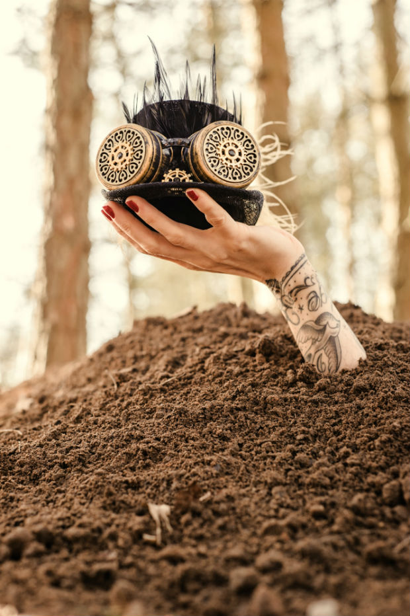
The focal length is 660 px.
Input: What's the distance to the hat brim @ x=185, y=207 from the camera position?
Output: It's 23.8 inches away.
